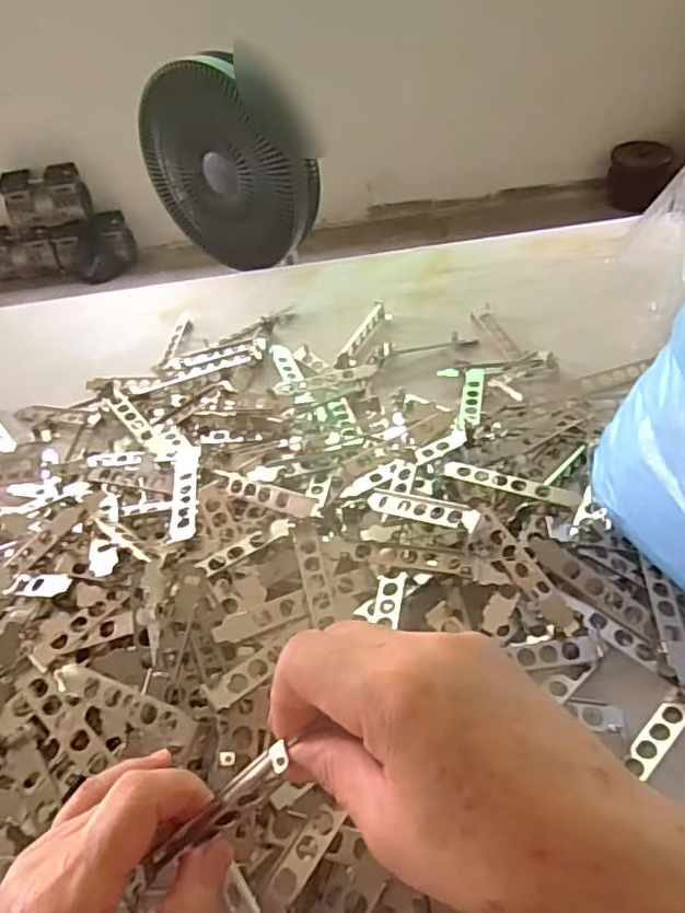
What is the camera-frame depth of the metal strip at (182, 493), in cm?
53.7
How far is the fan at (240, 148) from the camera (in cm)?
102.4
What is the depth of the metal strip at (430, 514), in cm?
48.9
